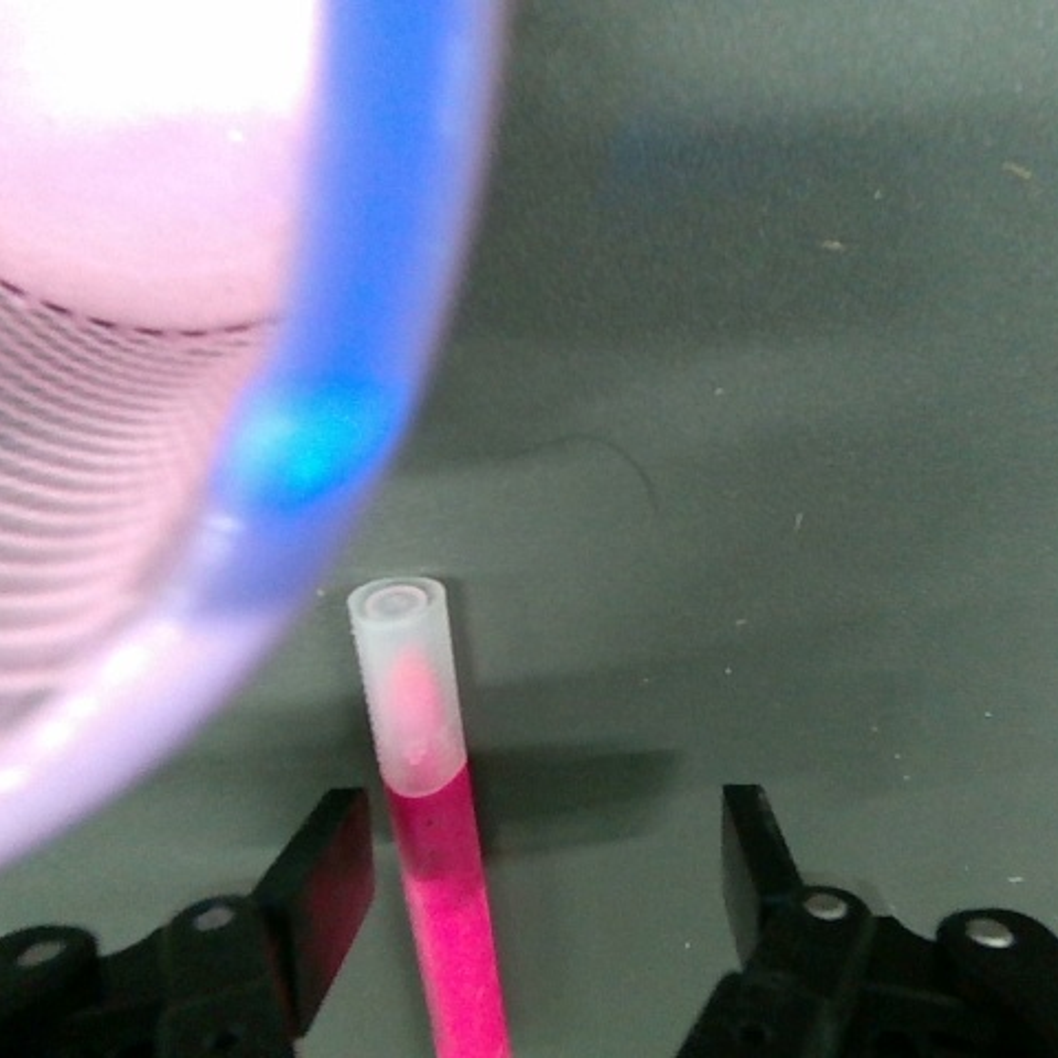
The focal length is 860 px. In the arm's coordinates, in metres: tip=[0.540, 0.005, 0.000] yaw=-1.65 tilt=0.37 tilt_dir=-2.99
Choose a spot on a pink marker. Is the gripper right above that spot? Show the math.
Pink marker: pixel (426, 838)
Where the gripper would land: (547, 834)
Gap right in the picture ~ -0.022 m
Gap up in the picture ~ 0.011 m
Picture right, in the arm's axes = (cos(yaw), sin(yaw)) = (cos(-1.65), sin(-1.65)) = (-0.079, -0.997)
Picture up, in the arm's axes = (-sin(yaw), cos(yaw)) = (0.997, -0.079)
Move = gap right * picture right + gap up * picture up = -0.022 * (-0.079, -0.997) + 0.011 * (0.997, -0.079) = (0.013, 0.021) m
Target = tip + move = (0.540, 0.005) + (0.013, 0.021) = (0.553, 0.026) m
Length of the move = sqrt(0.013**2 + 0.021**2) = 0.025 m
Lined up (within 0.02 m)? 0.025 >= 0.02, so no
